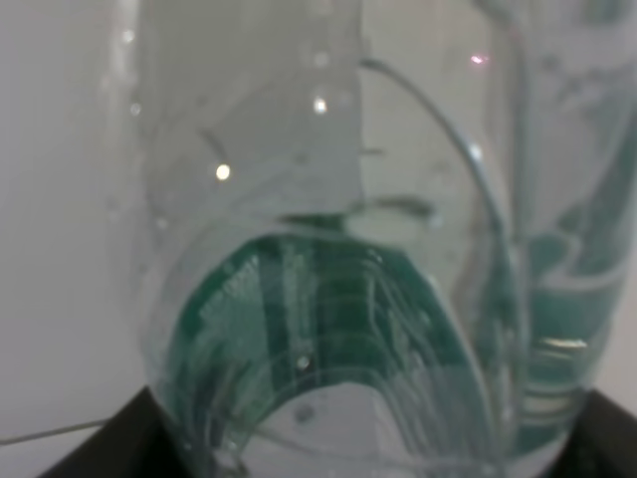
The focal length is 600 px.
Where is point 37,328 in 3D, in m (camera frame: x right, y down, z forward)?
(-0.097, 0.032, 0.212)

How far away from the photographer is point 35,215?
205 millimetres

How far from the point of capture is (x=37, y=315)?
0.212m

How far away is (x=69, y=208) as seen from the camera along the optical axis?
0.677ft

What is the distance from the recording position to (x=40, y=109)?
0.653 ft

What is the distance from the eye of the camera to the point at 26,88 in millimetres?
197

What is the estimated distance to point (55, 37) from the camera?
0.195m

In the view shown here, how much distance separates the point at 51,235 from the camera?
20.7 centimetres

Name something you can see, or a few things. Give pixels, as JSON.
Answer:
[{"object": "bottle", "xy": [338, 298]}]

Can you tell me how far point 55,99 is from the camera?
199 millimetres
